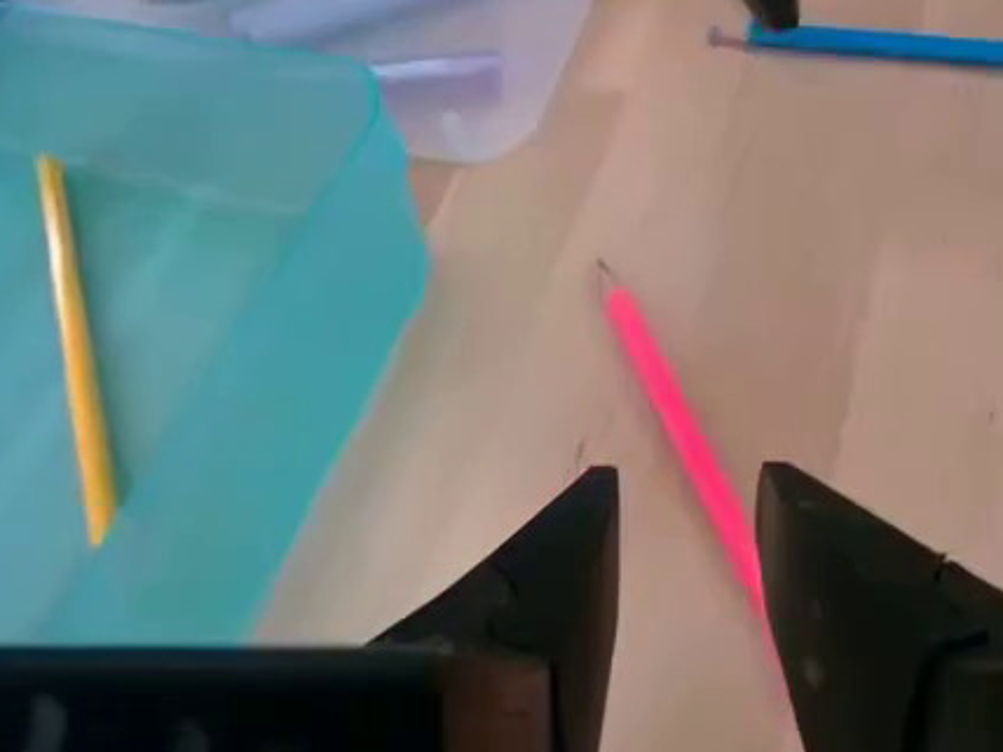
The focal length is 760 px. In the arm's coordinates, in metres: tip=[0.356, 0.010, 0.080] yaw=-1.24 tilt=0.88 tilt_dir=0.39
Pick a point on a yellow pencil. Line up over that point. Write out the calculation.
Yellow pencil: pixel (73, 345)
Where the gripper would land: (687, 626)
Gap right in the picture ~ -0.180 m
Gap up in the picture ~ 0.082 m
Picture right, in the arm's axes = (cos(yaw), sin(yaw)) = (cos(-1.24), sin(-1.24)) = (0.325, -0.946)
Picture up, in the arm's axes = (-sin(yaw), cos(yaw)) = (0.946, 0.325)
Move = gap right * picture right + gap up * picture up = -0.180 * (0.325, -0.946) + 0.082 * (0.946, 0.325) = (0.019, 0.197) m
Goal = tip + move = (0.356, 0.010) + (0.019, 0.197) = (0.375, 0.207) m
Length of the move = sqrt(0.019**2 + 0.197**2) = 0.198 m
Lined up to begin with (within 0.02 m)? 0.198 >= 0.02, so no
